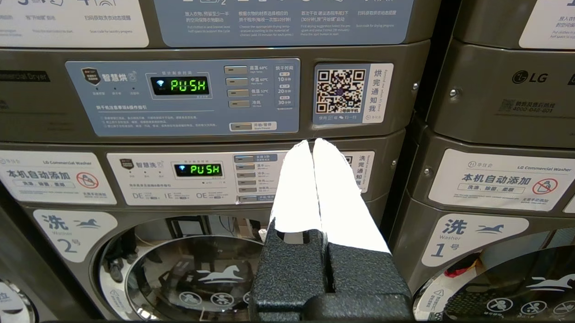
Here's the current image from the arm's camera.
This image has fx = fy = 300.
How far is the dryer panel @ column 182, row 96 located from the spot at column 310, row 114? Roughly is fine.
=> 0.17 metres.
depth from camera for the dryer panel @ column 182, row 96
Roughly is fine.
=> 0.38 metres.
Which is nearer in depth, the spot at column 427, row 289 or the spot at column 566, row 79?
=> The spot at column 566, row 79.
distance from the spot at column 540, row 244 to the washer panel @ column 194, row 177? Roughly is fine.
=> 0.62 metres.
